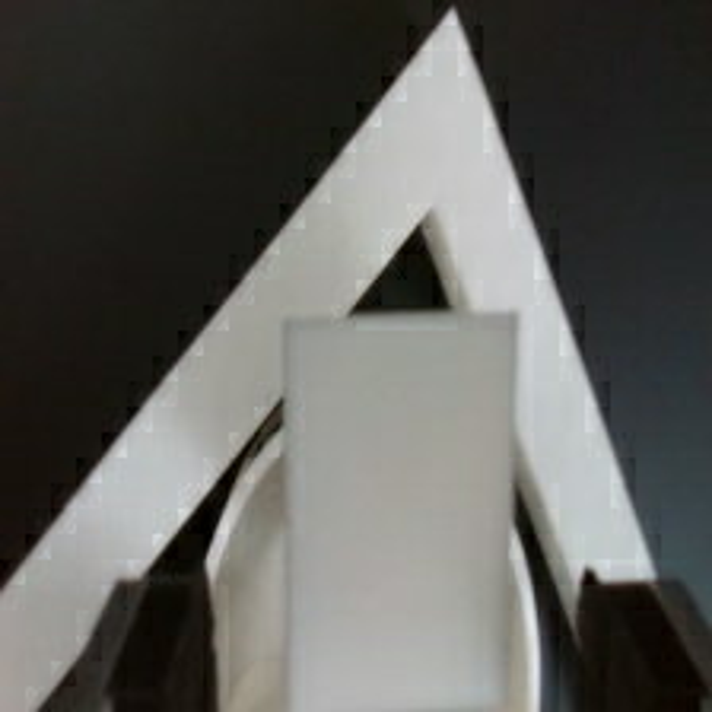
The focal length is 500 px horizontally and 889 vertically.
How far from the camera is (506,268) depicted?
133 mm

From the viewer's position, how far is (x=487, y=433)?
8.5 cm

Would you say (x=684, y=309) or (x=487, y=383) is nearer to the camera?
(x=487, y=383)

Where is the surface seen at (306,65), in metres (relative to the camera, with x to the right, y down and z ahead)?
(-0.017, -0.050, 0.156)

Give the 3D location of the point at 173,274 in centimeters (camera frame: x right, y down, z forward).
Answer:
(-5.9, -1.3, 15.8)

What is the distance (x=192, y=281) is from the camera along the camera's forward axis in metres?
0.16

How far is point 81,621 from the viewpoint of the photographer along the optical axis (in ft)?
0.44

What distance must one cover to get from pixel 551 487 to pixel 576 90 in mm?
73

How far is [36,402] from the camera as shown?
158 mm

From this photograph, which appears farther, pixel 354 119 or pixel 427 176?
pixel 354 119

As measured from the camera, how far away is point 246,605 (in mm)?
157

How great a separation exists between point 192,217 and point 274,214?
26 mm

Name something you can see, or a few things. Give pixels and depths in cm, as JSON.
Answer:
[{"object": "leg", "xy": [402, 510], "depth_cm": 8.5}]

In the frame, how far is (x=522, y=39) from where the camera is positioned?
0.16 m

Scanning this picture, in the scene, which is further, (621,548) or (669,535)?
(669,535)

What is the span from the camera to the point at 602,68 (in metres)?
0.16

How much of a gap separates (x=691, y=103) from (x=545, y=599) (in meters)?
0.10

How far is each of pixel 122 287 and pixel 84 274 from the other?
1.2cm
